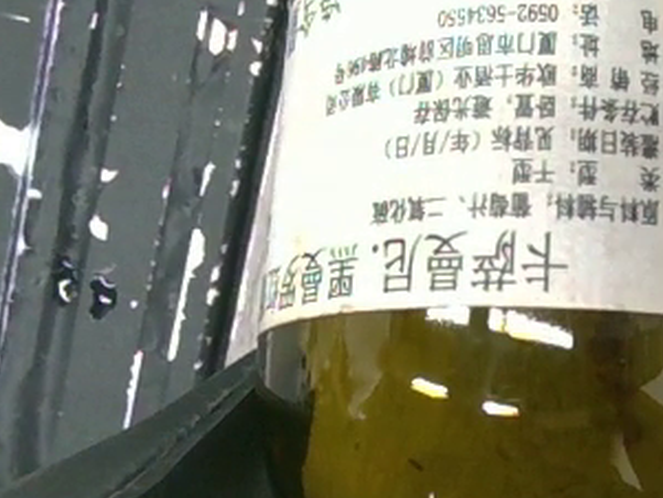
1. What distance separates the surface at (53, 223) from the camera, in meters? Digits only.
0.308
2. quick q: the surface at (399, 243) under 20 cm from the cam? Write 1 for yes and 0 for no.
1
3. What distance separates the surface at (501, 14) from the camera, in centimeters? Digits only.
10.4
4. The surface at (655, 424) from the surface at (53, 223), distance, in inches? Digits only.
9.6
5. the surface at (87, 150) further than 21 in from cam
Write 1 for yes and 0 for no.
0
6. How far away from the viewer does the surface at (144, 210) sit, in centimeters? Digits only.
30.4
